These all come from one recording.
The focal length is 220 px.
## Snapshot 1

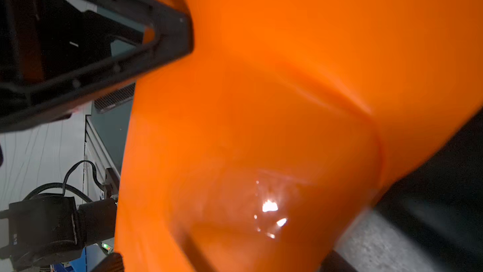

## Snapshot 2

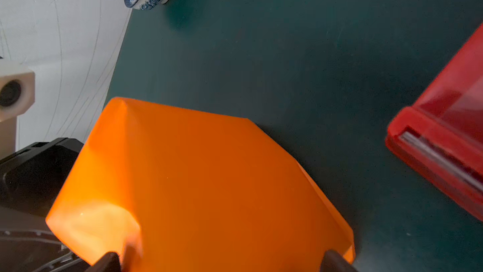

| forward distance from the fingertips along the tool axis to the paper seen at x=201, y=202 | 0.03m. |
